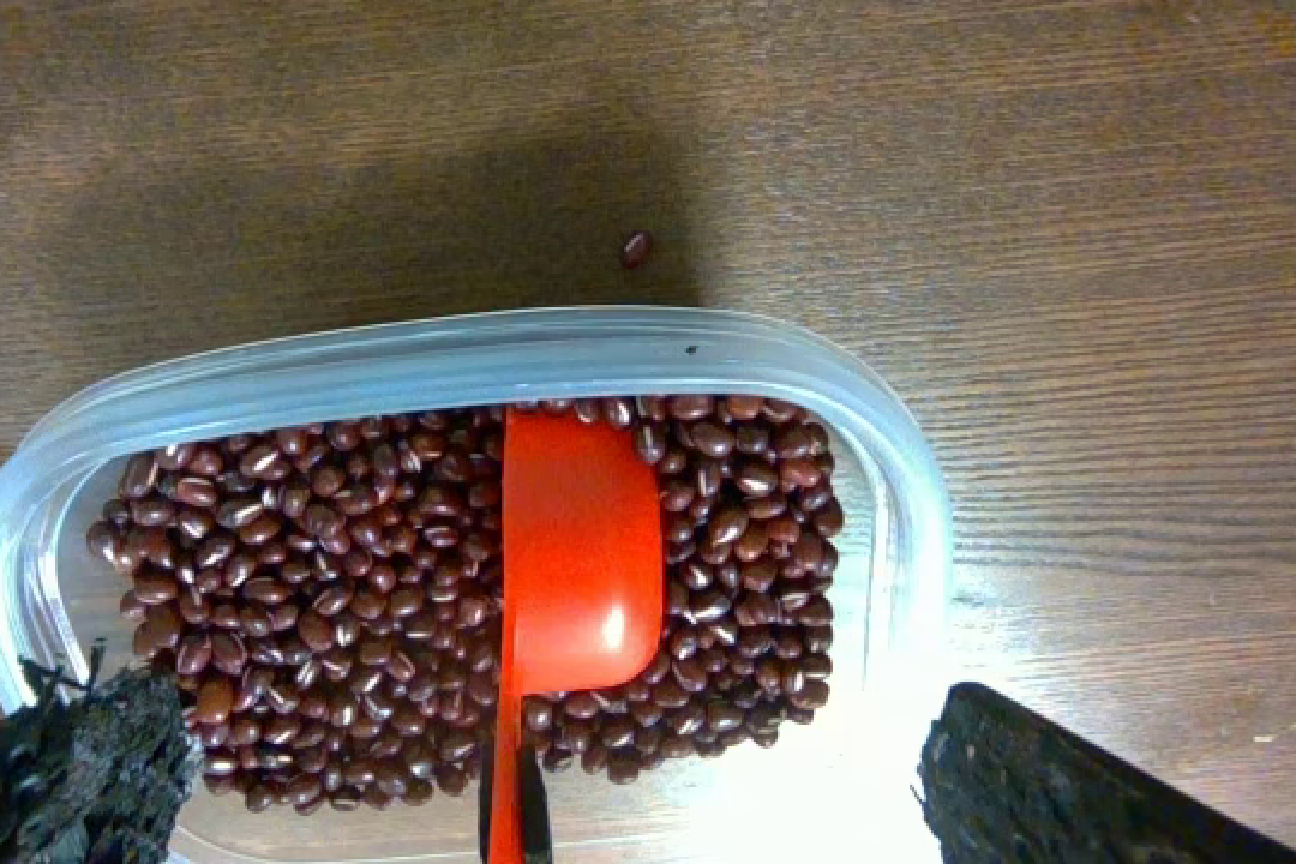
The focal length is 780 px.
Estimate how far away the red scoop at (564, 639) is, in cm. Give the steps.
Actual span: about 3.0 cm
Edges: (503, 637), (661, 643)
Apparent span = sqrt((661 - 503)^2 + (643 - 637)^2) = 158 px
Depth = focal length * actual span / apparent span = 780 * 3.0 / 158 = 14.8 cm
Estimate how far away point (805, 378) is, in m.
0.114
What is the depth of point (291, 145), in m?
0.169
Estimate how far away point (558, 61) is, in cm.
16.5
